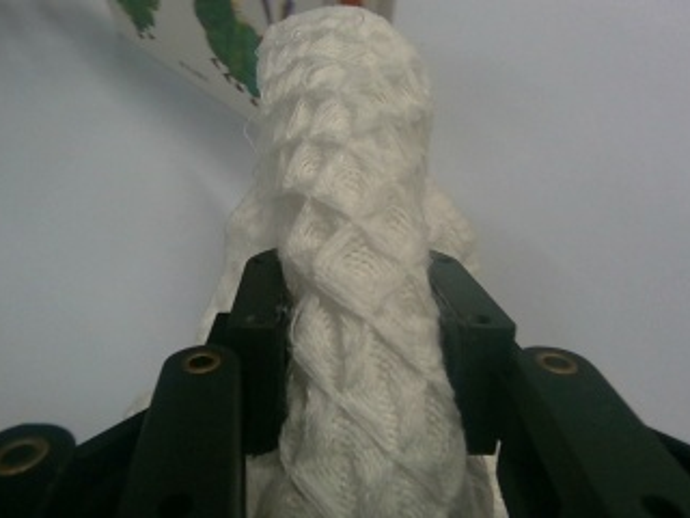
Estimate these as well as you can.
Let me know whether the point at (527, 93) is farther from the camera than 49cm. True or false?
False.
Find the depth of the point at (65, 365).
18.7cm.
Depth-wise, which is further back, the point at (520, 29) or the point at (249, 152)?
The point at (520, 29).
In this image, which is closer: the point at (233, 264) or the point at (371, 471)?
The point at (371, 471).
